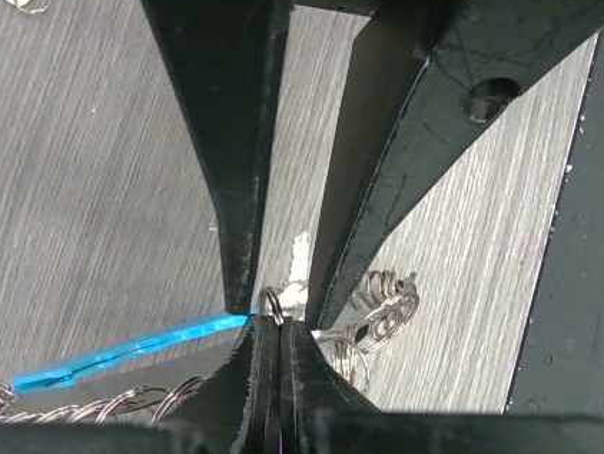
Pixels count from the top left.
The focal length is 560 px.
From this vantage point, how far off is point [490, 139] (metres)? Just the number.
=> 0.314
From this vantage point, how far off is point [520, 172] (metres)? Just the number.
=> 0.314
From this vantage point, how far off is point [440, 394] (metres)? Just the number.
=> 0.288
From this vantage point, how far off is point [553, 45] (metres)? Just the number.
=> 0.079
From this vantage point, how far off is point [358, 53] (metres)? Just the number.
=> 0.130
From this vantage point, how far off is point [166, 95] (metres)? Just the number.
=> 0.292
